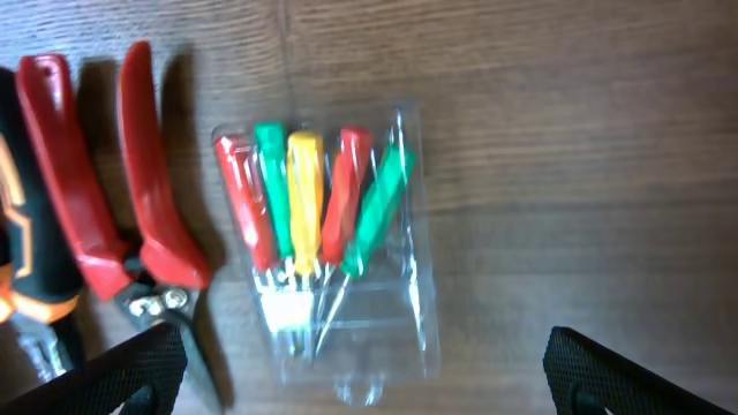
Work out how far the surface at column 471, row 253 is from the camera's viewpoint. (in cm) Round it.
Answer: Approximately 15cm.
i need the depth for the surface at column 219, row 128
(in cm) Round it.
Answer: Roughly 15cm from the viewpoint.
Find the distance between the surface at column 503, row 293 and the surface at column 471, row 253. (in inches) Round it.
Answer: Just about 1in.
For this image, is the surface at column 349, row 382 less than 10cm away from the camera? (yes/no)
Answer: no
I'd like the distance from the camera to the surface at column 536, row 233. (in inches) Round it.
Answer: Approximately 6in.
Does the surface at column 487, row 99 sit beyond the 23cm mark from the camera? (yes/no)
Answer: no
